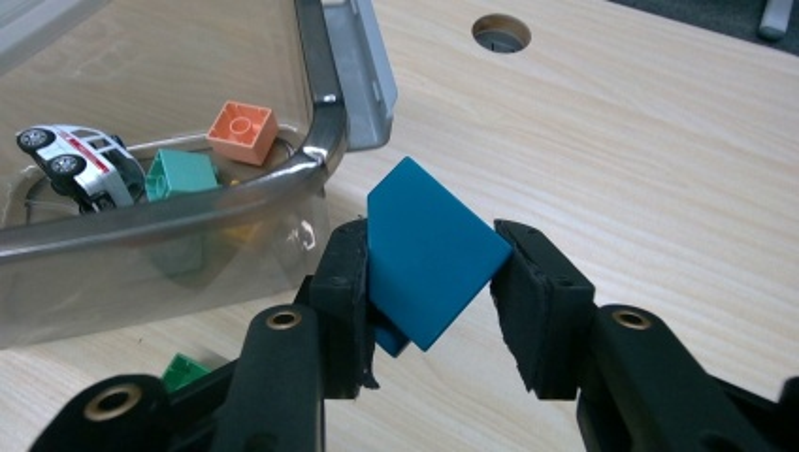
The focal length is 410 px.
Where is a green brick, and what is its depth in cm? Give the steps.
Position in the image: (181, 176)
Endpoints: (146, 176), (215, 167)
Apparent size = sqrt((215 - 146)^2 + (176 - 167)^2) = 70 px
True size: about 4.2 cm
Depth = focal length * true size / apparent size = 410 * 4.2 / 70 = 24.6 cm
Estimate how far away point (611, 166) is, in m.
0.28
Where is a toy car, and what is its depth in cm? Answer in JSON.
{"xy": [76, 162], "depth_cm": 22.0}
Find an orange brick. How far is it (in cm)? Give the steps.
Position in the image: (242, 130)
Endpoints: (212, 124), (274, 140)
Apparent size = sqrt((274 - 212)^2 + (140 - 124)^2) = 64 px
True size: about 3.8 cm
Depth = focal length * true size / apparent size = 410 * 3.8 / 64 = 24.3 cm
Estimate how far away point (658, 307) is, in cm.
23.8
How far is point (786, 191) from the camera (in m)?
0.28
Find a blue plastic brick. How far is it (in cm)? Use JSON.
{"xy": [430, 249], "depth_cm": 8.9}
